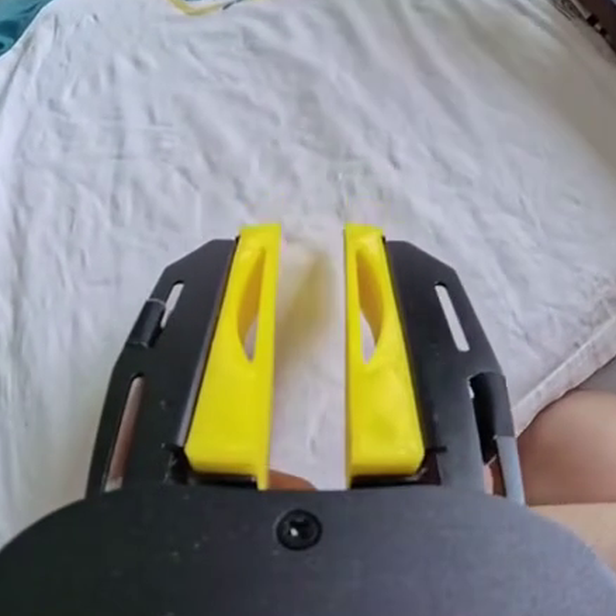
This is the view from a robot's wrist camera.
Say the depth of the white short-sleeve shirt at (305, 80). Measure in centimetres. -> 22.5 centimetres
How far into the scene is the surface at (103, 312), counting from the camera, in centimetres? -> 18.0 centimetres
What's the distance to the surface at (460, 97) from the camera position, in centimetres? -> 23.0 centimetres
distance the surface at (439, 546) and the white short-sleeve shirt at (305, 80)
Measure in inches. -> 9.9 inches
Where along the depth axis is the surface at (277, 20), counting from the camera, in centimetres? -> 24.2 centimetres
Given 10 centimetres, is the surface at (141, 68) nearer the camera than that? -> no
